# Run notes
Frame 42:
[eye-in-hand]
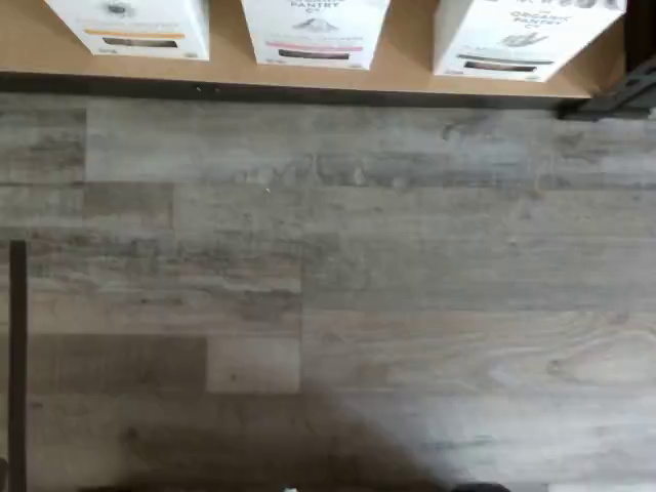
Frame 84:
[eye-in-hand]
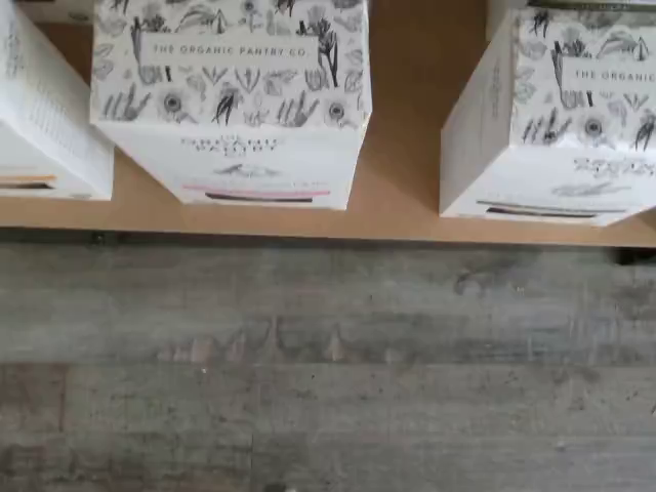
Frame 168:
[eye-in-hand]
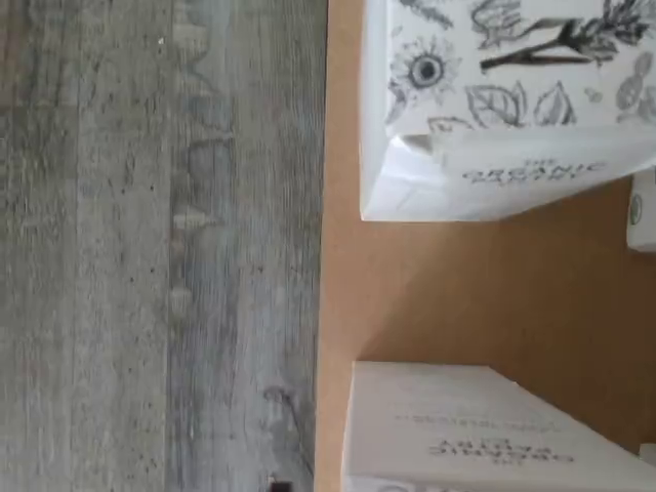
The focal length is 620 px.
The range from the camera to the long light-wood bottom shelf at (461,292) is 298 millimeters.
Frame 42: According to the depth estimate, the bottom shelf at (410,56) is 666 millimeters from the camera.
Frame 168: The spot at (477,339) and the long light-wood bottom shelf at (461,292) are 24 millimeters apart.
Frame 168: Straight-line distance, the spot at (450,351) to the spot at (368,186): 115 millimeters.
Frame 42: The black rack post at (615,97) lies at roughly 667 millimeters from the camera.
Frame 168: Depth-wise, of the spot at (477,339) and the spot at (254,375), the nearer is the spot at (477,339).
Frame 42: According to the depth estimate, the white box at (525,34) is 539 millimeters from the camera.
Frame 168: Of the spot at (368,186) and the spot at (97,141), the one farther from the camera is the spot at (97,141).
